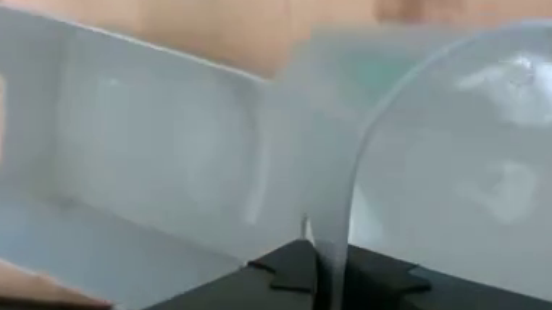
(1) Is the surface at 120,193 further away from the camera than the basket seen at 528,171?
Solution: Yes
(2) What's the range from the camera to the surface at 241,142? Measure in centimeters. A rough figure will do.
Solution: ~27 centimeters
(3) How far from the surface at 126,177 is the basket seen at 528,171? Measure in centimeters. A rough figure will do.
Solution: ~23 centimeters
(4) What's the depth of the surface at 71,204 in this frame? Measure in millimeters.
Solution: ~304 millimeters
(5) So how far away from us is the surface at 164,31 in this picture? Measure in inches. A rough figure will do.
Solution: ~11 inches
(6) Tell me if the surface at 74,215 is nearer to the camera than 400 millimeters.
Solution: Yes
